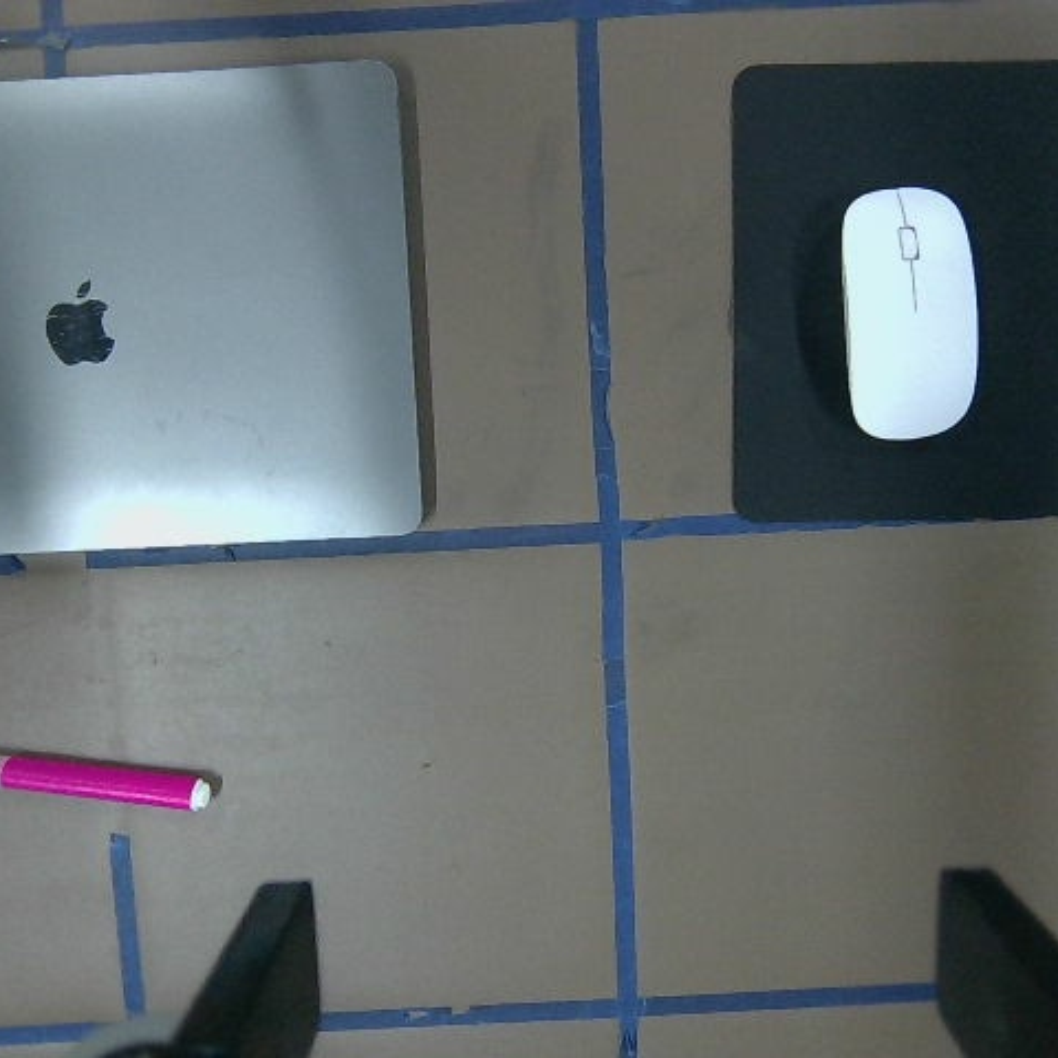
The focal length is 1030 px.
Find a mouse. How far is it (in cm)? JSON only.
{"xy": [909, 270], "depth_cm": 45.0}
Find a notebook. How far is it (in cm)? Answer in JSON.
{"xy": [126, 314], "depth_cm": 47.0}
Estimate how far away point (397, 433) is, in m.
0.476
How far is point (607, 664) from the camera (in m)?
0.494
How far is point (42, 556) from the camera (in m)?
0.488
